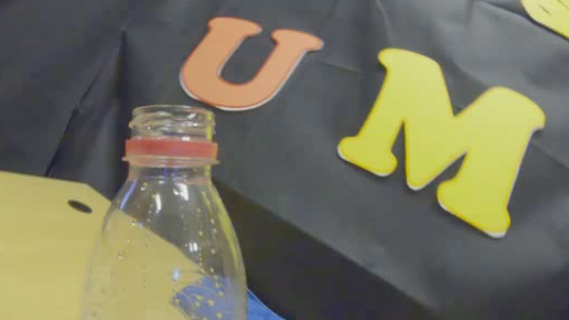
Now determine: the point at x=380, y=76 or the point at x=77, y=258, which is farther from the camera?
The point at x=380, y=76

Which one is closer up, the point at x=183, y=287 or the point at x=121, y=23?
The point at x=183, y=287

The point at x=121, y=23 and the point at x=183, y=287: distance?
About 124.3 cm

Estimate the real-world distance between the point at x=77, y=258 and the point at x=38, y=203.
About 24.8 cm

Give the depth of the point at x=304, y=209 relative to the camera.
About 66.3 cm

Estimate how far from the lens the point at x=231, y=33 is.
About 91.6 cm

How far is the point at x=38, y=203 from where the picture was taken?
About 60.0 cm

